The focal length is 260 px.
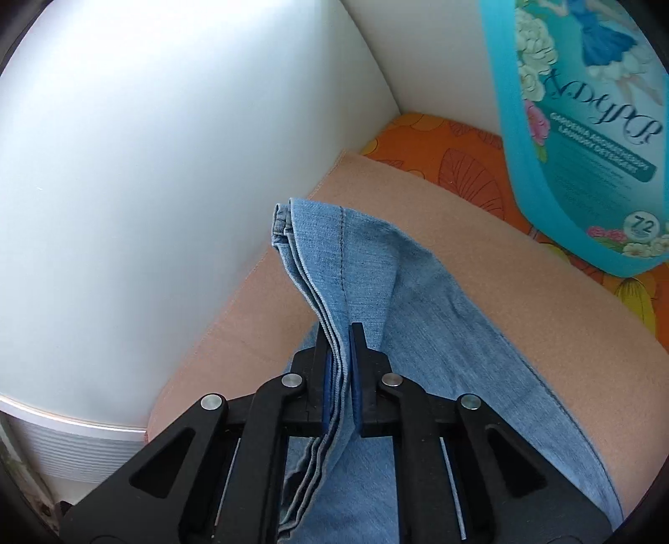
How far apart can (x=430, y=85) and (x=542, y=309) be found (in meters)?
0.225

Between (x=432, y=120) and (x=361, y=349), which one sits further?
(x=432, y=120)

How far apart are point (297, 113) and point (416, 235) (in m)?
0.139

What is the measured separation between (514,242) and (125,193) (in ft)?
0.888

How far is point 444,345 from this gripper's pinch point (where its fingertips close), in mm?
75

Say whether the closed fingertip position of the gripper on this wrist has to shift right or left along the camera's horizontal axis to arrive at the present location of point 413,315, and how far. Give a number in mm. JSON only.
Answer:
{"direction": "right", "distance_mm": 52}

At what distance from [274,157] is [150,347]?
0.682 ft

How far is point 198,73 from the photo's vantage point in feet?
0.369

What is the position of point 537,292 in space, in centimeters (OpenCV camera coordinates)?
(13.8, 1.9, 13.5)

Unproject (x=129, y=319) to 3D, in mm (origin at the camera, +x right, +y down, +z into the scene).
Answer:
(-172, 45, 161)

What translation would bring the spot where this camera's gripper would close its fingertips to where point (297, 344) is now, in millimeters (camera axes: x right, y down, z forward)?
(-32, 29, 76)

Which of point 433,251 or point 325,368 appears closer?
point 325,368

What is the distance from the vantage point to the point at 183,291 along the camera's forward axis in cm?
19.3

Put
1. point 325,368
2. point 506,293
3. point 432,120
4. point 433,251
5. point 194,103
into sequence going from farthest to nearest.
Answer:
point 432,120 > point 433,251 > point 506,293 > point 194,103 > point 325,368

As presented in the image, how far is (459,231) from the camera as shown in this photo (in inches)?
7.13

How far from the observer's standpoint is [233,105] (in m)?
0.144

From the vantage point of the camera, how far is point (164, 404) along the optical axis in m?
0.227

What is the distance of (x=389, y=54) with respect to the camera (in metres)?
0.186

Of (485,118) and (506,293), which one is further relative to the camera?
(485,118)

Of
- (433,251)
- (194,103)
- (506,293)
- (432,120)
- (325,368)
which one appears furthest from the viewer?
(432,120)

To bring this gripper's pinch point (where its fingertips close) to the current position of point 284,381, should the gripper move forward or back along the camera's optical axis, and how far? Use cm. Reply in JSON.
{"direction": "back", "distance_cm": 5.1}

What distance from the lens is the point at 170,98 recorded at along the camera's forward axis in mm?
110

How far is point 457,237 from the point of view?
0.180 metres

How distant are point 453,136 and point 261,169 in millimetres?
191

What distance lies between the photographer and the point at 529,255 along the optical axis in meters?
0.146

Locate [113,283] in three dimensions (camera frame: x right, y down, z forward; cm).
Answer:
(-16.5, 1.3, 13.9)
